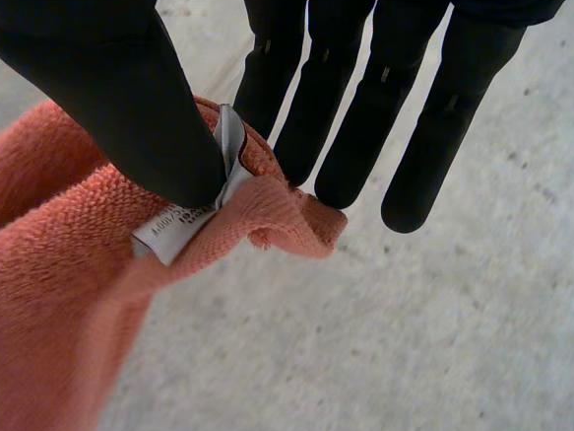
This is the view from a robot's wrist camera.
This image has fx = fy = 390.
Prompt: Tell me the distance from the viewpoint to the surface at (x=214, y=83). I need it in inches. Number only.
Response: 26.1

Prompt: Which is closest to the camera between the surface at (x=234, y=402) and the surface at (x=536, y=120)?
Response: surface at (x=234, y=402)

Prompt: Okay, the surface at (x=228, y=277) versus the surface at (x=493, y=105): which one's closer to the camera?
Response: surface at (x=228, y=277)

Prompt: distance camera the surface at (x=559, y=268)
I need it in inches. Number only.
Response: 22.6

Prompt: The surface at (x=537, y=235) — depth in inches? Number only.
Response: 23.1

